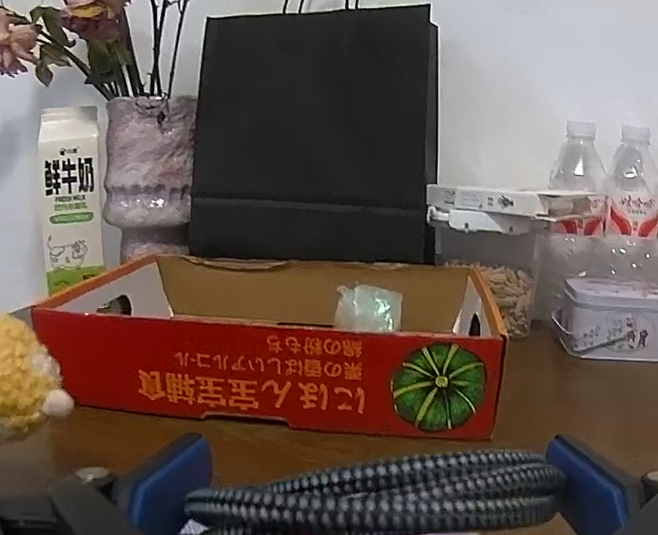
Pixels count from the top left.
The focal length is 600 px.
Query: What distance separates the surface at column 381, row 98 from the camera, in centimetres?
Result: 57.6 centimetres
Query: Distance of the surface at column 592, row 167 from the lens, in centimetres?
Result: 61.6 centimetres
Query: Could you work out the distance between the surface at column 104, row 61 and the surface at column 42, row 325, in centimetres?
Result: 38.3 centimetres
